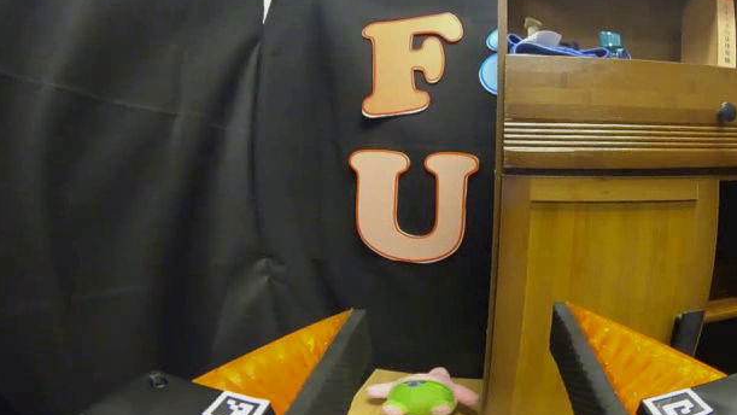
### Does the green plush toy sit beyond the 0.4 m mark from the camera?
yep

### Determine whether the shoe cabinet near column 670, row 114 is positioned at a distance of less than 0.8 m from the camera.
yep

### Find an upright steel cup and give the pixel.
I can't spot any upright steel cup.

